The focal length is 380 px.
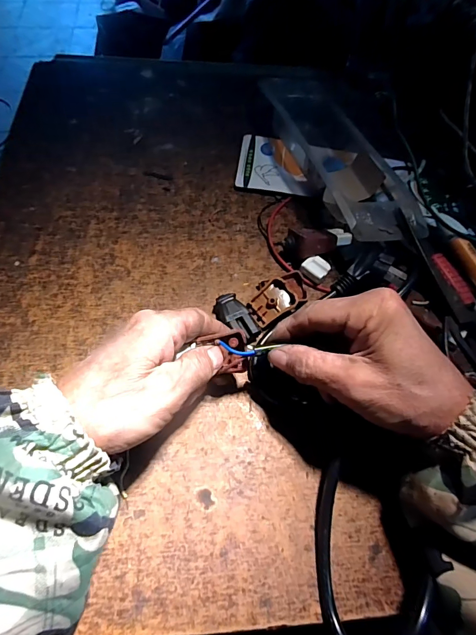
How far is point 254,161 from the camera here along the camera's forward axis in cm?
43.0

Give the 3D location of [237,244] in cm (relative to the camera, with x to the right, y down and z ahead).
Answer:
(0.0, -7.2, 37.4)

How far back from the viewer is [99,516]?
0.192m

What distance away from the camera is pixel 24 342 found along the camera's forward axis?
0.999ft

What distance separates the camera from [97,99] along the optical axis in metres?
0.455

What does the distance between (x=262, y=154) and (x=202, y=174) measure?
0.077 metres

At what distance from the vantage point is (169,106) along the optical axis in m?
0.467

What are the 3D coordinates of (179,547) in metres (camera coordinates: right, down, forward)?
(-0.038, 0.151, 0.249)

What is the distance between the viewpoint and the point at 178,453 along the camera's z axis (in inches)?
10.85

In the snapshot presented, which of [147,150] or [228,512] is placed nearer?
[228,512]

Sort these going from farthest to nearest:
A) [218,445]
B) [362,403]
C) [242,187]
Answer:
[242,187], [218,445], [362,403]

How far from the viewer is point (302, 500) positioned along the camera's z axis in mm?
269

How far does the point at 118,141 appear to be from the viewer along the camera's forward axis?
16.80 inches

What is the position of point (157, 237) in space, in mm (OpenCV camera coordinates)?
(-78, -77, 368)

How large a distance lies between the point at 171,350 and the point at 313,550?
0.541 feet

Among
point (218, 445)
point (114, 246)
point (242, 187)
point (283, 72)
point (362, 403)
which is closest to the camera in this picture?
point (362, 403)

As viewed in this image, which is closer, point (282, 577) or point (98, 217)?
point (282, 577)

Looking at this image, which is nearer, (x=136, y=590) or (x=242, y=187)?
(x=136, y=590)

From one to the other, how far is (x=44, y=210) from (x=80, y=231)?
0.044m

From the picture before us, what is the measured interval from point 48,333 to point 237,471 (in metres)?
0.187

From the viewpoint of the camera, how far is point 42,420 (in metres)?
0.191

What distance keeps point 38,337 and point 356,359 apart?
247 millimetres

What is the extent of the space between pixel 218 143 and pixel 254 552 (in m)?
0.409
